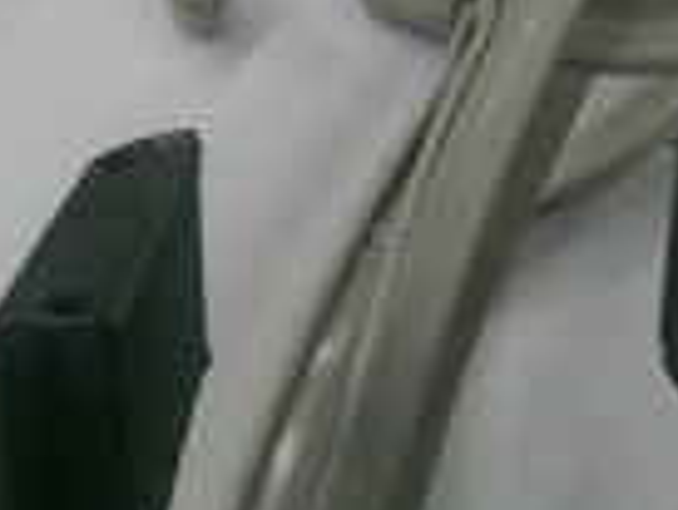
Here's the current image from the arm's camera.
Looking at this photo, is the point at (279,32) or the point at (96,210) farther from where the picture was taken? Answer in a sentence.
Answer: Of the point at (279,32) and the point at (96,210), the one farther from the camera is the point at (279,32).
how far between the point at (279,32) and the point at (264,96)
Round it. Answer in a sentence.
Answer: As the crow flies, the point at (279,32) to the point at (264,96) is 2 cm.
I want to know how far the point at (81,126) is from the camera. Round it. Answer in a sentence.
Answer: Relative to the camera, the point at (81,126) sits at a depth of 24 cm.
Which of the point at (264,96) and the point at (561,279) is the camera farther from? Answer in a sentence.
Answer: For the point at (264,96) versus the point at (561,279), the deeper object is the point at (264,96).
